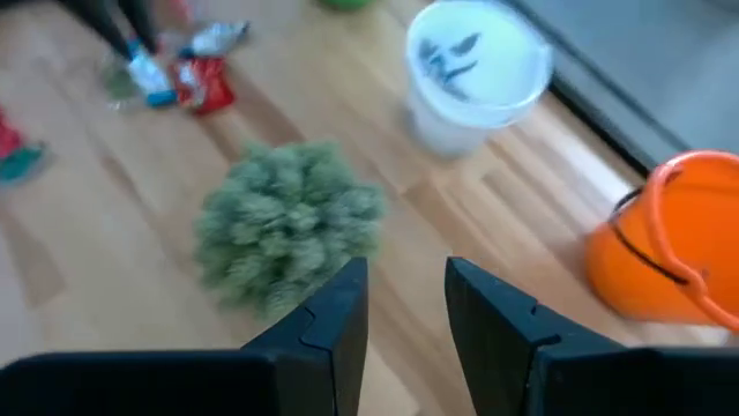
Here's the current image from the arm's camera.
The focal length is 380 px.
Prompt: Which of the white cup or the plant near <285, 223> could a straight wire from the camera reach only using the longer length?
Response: the white cup

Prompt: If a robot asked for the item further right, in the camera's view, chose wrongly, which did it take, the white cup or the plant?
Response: the plant

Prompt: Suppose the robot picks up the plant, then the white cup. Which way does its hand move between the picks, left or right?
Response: right

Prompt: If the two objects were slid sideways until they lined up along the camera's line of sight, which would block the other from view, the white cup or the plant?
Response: the plant

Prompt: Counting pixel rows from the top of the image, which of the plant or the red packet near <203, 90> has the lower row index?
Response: the red packet

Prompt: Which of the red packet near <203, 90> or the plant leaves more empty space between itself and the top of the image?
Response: the plant

